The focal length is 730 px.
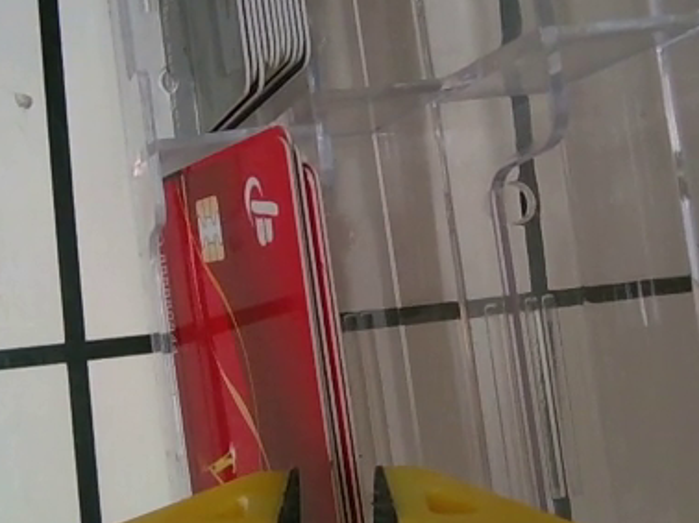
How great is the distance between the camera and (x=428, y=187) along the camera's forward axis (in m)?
0.161

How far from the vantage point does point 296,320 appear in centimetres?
10.4

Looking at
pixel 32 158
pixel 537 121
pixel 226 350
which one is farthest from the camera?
pixel 537 121

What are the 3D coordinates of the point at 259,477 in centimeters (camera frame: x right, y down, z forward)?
(-1.1, 2.6, 8.7)

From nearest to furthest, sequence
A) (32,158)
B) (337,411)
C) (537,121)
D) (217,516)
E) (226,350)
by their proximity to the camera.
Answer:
(217,516)
(337,411)
(226,350)
(32,158)
(537,121)

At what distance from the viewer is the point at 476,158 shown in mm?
164

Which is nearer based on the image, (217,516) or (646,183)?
(217,516)

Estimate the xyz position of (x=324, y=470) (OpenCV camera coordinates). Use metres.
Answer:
(-0.004, 0.029, 0.102)

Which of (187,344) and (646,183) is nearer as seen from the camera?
(187,344)

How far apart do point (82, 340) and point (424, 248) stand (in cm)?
7.4

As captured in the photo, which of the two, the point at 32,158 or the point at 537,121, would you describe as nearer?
the point at 32,158

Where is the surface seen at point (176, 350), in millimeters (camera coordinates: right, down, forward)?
(-34, 18, 144)

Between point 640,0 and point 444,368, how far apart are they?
0.323ft

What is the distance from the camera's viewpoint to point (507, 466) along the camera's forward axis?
0.163 metres

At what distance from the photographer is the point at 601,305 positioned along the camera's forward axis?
0.553 feet

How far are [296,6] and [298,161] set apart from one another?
0.022 meters

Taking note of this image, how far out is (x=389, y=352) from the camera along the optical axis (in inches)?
6.23

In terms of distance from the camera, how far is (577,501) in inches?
6.54

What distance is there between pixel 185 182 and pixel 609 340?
10.2cm

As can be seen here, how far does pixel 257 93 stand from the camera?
0.340ft

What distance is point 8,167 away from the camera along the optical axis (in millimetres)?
143

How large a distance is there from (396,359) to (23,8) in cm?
10.7

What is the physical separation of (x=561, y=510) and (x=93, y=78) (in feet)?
0.452
